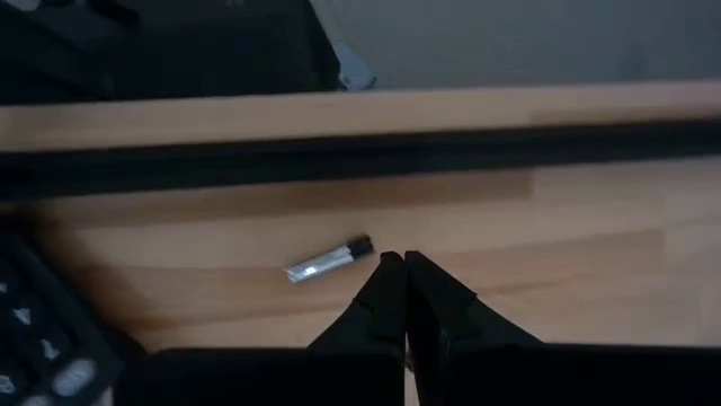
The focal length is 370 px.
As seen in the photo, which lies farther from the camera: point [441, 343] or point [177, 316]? Point [177, 316].
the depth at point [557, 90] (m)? 0.191 m.
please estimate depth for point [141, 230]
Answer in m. 0.173 m.
